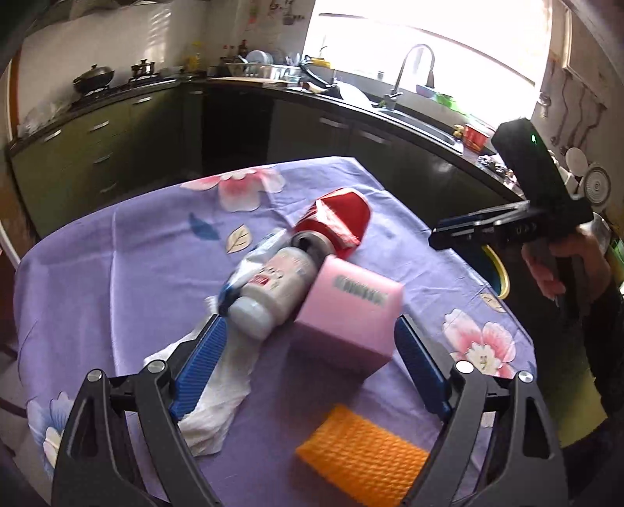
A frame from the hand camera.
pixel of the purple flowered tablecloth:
(128, 249)
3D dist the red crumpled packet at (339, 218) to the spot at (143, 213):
26cm.
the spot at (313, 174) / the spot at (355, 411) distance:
37cm.
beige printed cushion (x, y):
Not in this picture.
